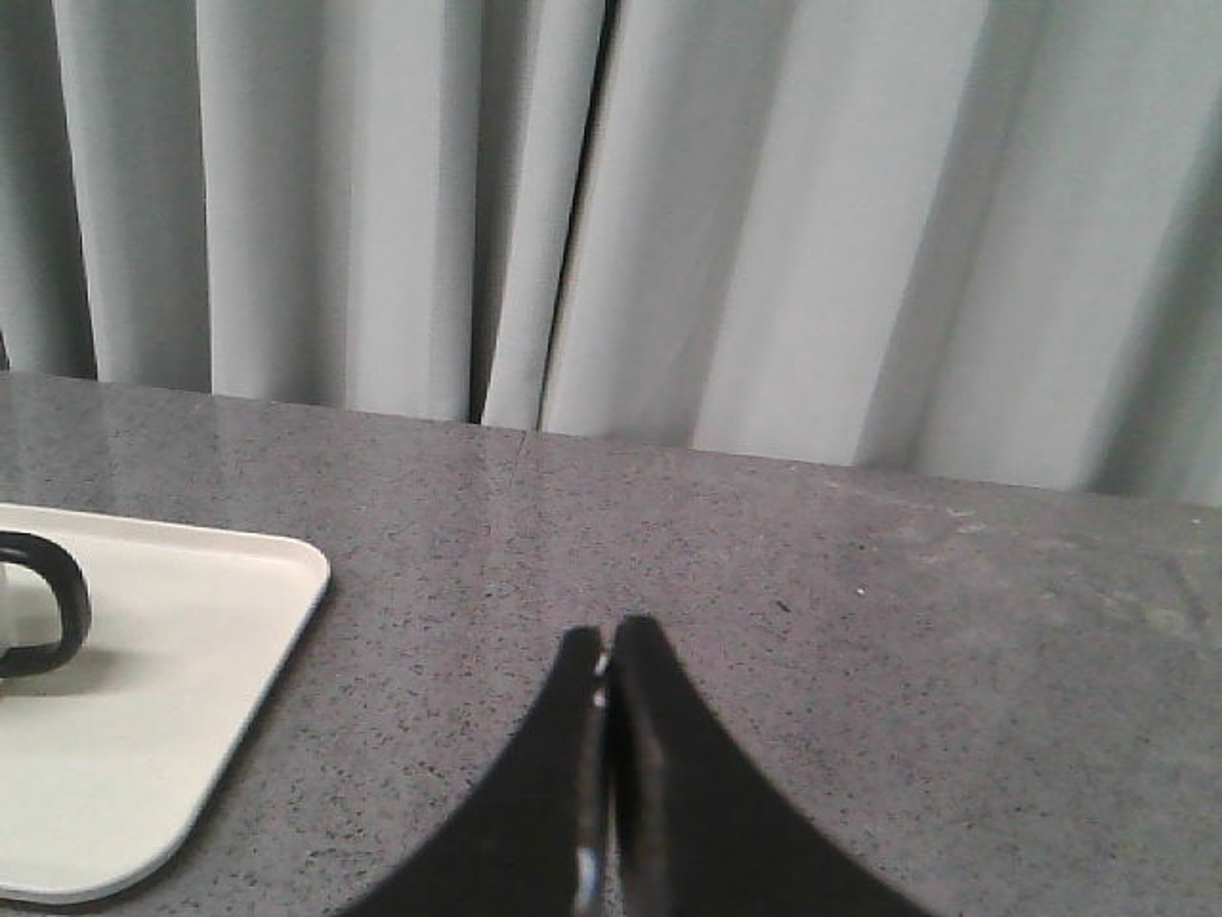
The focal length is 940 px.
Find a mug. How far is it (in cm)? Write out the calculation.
Pixel: (52, 564)
Endpoints: (45, 539), (45, 671)
Apparent size = 671 - 539 = 132 px
Real size ≈ 5.7 cm
Depth = focal length · real size / apparent size = 940 · 5.7 / 132 = 40.6 cm
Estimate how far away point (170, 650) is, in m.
0.429
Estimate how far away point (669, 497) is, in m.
0.616
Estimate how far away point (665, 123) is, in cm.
60.4
